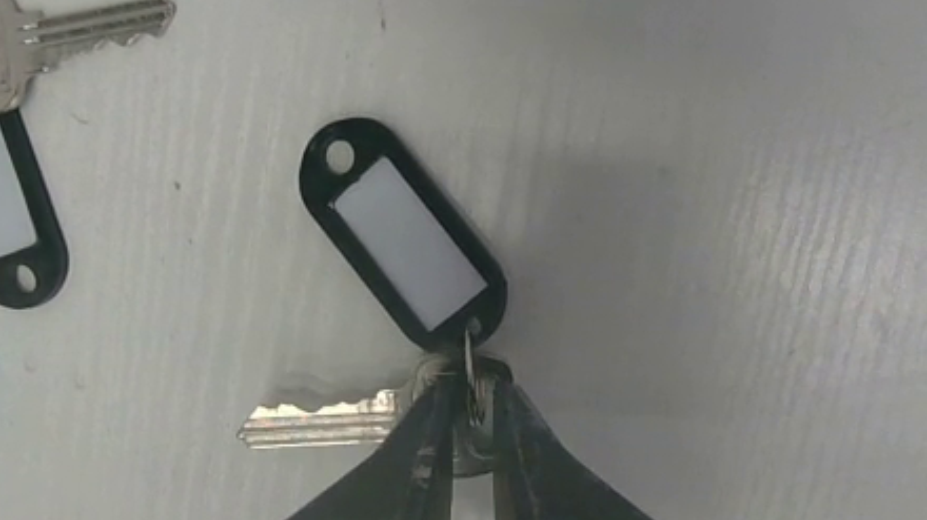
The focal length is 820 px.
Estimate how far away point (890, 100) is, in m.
0.13
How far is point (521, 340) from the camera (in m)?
0.15
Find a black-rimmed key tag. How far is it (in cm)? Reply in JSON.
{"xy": [384, 213], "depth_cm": 15.2}
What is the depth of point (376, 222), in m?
0.15
